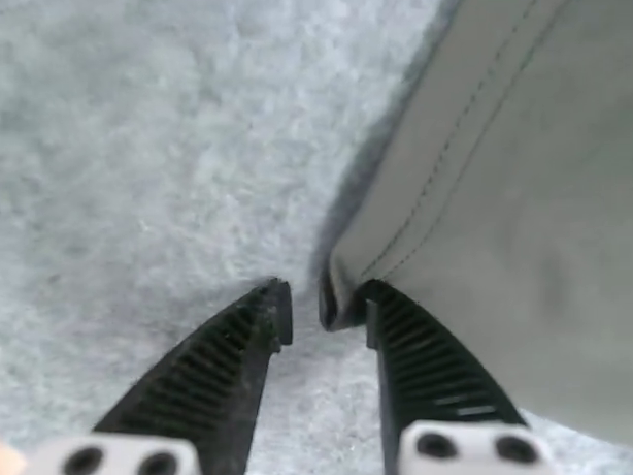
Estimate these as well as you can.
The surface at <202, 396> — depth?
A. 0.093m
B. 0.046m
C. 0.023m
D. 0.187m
A

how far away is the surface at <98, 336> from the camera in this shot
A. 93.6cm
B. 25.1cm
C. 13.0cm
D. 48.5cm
C

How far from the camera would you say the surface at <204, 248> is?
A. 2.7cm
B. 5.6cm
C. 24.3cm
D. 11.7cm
D

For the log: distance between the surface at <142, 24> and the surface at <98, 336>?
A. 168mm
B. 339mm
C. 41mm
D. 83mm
D

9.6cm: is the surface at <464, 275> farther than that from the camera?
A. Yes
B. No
A

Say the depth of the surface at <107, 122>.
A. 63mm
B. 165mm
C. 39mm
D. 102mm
D

